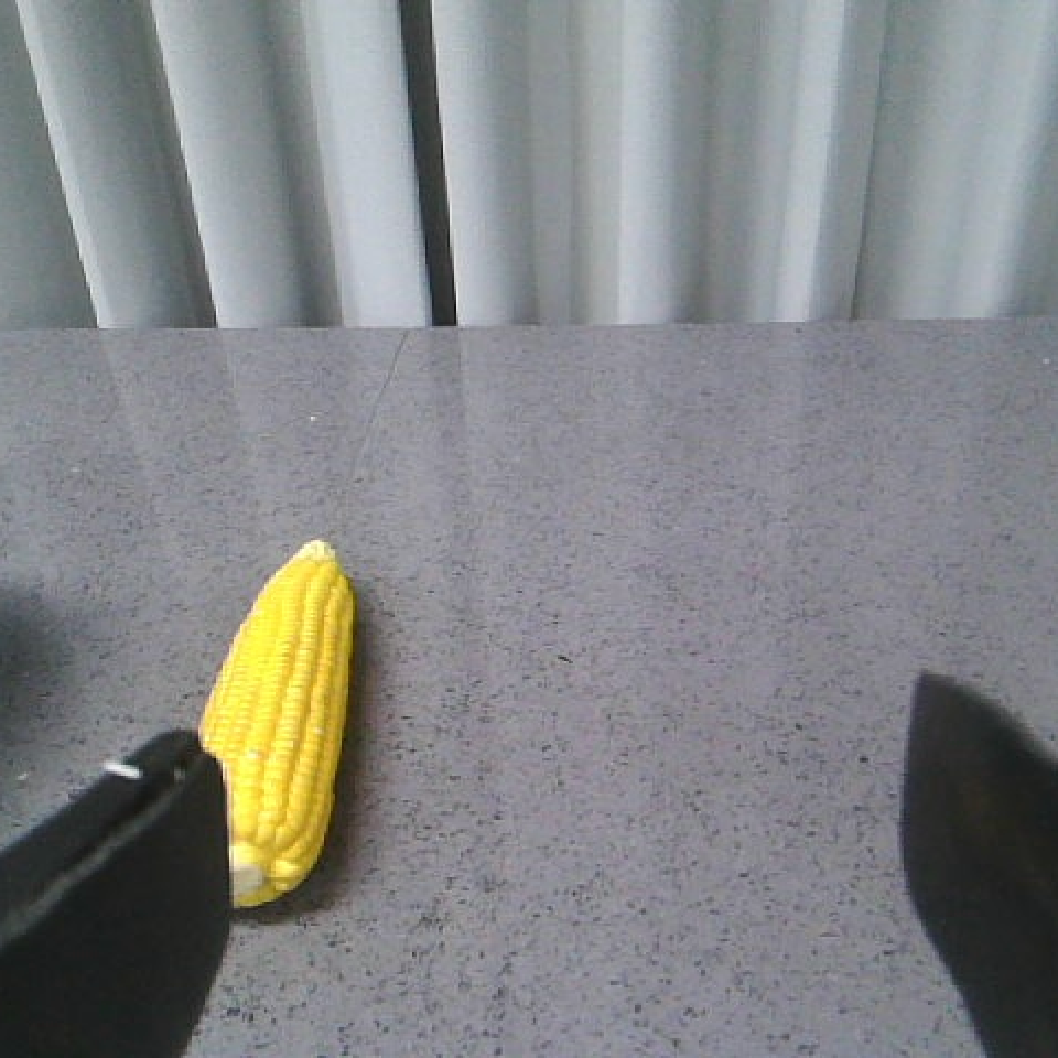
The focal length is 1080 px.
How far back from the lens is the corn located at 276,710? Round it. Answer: I'd estimate 37 centimetres.
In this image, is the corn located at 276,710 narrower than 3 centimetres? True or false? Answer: False
